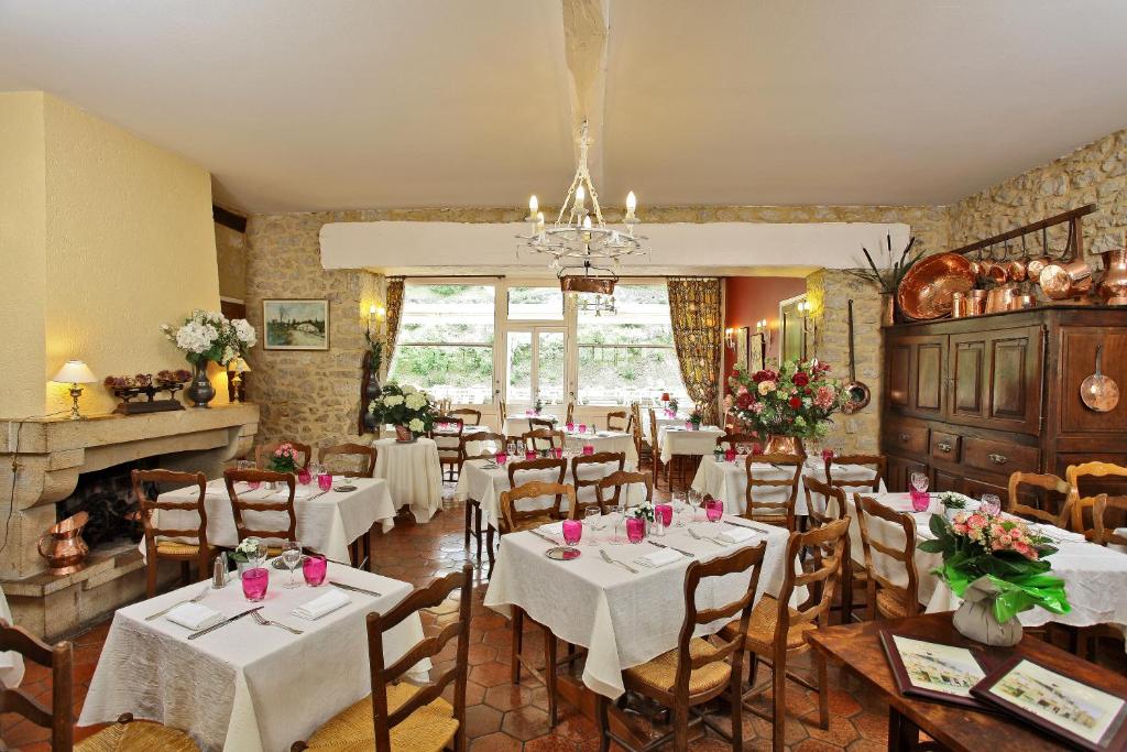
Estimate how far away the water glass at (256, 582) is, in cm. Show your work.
Opposite edges: (255, 566), (255, 602)
True size across the line of sight ≈ 12.8 cm
Size in pixels = 602 − 566 = 36 px
Focal length ≈ 590 px
Distance from the camera = focal length × true size / size in pixels = 590 × 12.8 / 36 = 209.8 cm
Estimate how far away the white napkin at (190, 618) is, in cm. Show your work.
Opposite edges: (164, 615), (223, 618)
True size across the line of sight ≈ 19.7 cm
Size in pixels = √((223 − 164)² + (618 − 615)²) = 59 px
Distance from the camera = focal length × true size / size in pixels = 590 × 19.7 / 59 = 197.0 cm
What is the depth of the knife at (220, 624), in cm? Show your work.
Opposite edges: (187, 638), (262, 607)
True size across the line of sight ≈ 27.3 cm
Size in pixels = √((262 − 187)² + (638 − 607)²) = 81 px
Distance from the camera = focal length × true size / size in pixels = 590 × 27.3 / 81 = 198.9 cm
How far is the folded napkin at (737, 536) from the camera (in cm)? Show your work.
Opposite edges: (718, 535), (756, 535)
True size across the line of sight ≈ 18.8 cm
Size in pixels = 756 − 718 = 38 px
Distance from the camera = focal length × true size / size in pixels = 590 × 18.8 / 38 = 291.9 cm
